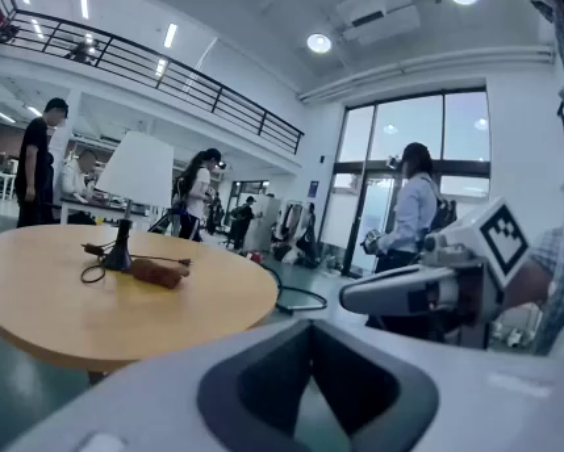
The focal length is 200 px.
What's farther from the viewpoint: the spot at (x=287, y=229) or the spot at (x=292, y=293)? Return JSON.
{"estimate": "spot at (x=287, y=229)"}

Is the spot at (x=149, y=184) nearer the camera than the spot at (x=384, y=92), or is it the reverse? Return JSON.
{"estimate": "spot at (x=149, y=184)"}

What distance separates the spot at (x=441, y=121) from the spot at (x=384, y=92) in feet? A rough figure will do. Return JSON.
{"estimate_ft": 4}

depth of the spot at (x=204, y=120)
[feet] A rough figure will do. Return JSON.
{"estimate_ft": 11}

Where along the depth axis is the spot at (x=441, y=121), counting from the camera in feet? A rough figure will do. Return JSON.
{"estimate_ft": 9}

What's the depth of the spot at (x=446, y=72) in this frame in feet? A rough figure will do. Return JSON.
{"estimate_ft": 8}

